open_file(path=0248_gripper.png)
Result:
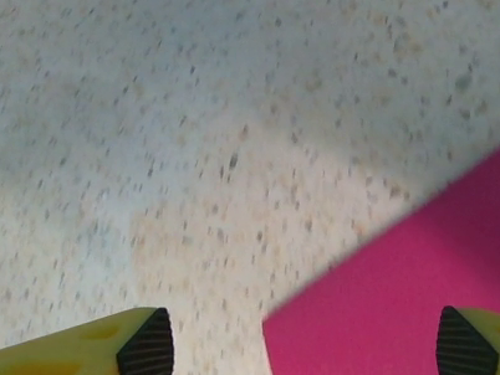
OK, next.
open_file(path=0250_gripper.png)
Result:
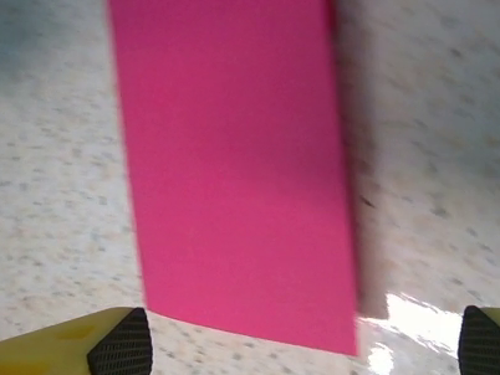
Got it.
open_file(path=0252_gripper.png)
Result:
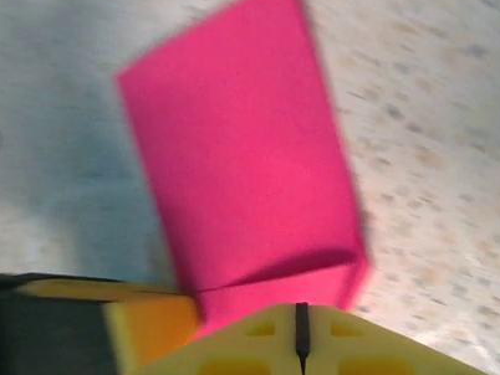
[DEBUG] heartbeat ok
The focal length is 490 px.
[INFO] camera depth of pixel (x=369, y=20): 137 mm
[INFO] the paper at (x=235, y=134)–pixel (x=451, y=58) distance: 82 mm
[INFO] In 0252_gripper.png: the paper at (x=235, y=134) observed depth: 178 mm
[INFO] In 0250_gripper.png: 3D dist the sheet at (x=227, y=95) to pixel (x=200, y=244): 54 mm
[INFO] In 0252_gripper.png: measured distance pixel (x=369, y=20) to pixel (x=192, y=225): 107 mm
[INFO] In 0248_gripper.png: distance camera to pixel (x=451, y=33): 140 mm
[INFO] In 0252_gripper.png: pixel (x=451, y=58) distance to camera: 123 mm
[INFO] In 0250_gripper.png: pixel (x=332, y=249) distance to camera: 146 mm
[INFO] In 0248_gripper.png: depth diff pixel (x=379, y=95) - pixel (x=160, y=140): -49 mm
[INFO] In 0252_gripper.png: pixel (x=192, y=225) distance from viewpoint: 200 mm
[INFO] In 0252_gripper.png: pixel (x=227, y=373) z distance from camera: 73 mm
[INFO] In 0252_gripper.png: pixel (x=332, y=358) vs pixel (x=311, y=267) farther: pixel (x=311, y=267)
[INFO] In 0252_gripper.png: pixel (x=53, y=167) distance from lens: 269 mm
